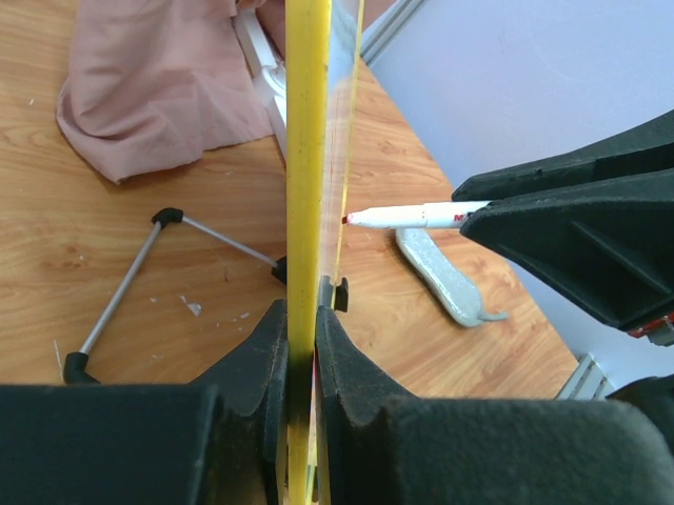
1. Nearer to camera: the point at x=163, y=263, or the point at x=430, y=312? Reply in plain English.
The closer one is the point at x=163, y=263.
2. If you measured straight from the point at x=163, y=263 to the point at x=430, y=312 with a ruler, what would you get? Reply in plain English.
~0.312 m
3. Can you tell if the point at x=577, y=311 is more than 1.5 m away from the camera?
no
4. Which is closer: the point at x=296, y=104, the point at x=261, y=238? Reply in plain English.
The point at x=296, y=104 is nearer.
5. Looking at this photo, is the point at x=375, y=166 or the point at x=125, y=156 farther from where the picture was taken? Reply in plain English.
The point at x=375, y=166 is farther.
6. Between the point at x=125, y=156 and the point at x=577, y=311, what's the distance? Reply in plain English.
Best guess: 0.765 m.
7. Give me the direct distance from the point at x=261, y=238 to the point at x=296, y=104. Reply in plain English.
0.337 m or so.
